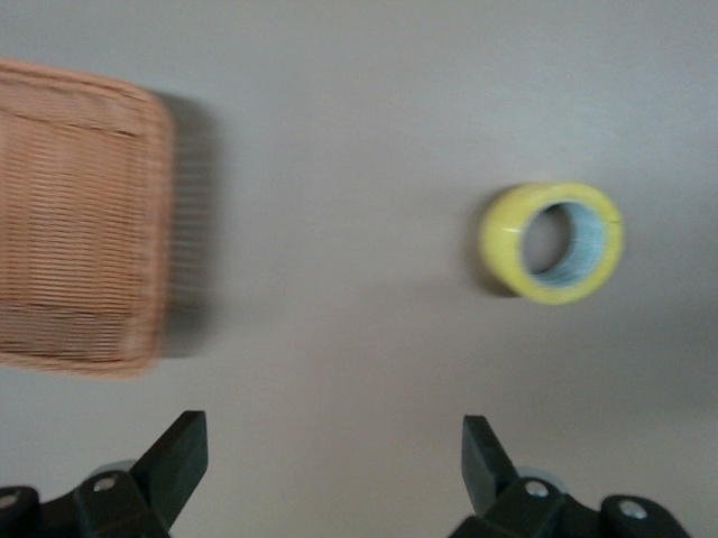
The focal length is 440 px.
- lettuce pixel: lettuce not visible
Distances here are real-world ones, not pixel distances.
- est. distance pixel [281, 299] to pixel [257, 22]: 24.6 centimeters
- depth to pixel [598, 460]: 47.8 centimeters
